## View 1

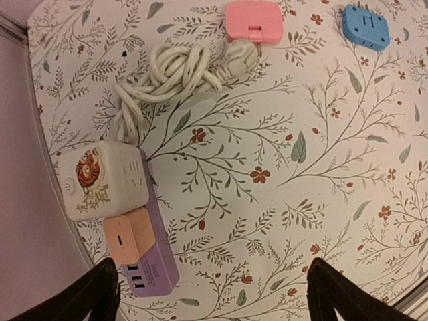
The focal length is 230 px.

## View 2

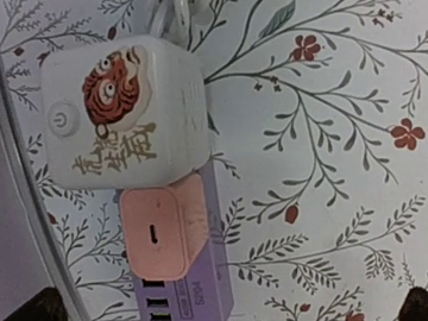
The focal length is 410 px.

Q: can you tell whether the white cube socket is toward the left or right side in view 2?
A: left
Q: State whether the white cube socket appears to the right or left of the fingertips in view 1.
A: left
